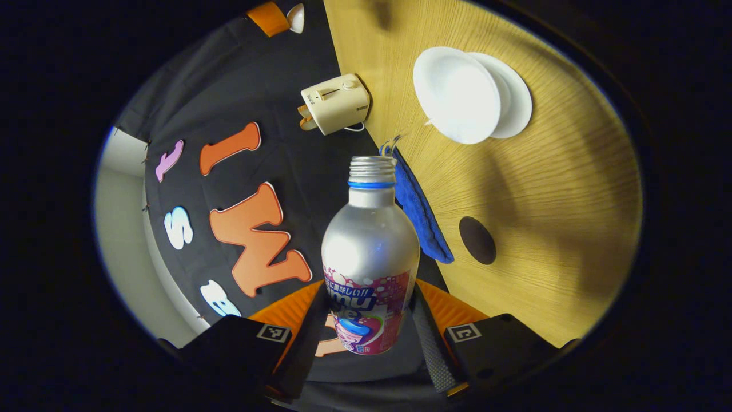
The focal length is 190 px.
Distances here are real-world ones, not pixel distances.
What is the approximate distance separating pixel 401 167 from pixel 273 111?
534 millimetres

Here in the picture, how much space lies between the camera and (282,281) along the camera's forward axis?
0.46m

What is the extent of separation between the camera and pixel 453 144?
190 millimetres

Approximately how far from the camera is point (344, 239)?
93 mm

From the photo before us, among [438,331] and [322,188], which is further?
[322,188]

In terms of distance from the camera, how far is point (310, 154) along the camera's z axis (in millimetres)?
505

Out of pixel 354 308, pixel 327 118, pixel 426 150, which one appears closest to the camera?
pixel 354 308

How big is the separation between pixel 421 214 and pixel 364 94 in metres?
0.33

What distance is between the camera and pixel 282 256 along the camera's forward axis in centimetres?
46.3

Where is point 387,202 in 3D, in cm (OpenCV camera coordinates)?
(1.2, -0.5, 9.9)

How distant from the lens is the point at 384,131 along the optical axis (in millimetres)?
392

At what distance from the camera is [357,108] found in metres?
0.37

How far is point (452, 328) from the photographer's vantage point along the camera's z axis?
6.4 cm

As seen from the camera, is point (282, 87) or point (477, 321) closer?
point (477, 321)

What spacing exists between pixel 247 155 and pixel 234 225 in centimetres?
26.3

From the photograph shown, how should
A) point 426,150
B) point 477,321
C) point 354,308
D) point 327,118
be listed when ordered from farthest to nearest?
1. point 327,118
2. point 426,150
3. point 354,308
4. point 477,321

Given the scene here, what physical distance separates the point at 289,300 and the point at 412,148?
314mm

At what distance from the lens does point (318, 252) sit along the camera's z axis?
1.542 feet

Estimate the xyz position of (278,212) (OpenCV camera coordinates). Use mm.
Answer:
(-245, 7, 473)

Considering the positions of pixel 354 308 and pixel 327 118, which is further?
pixel 327 118

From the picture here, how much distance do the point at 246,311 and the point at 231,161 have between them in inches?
23.85

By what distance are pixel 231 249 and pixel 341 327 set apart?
54.9 centimetres

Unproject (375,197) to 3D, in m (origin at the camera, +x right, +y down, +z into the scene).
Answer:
(0.005, -0.008, 0.096)
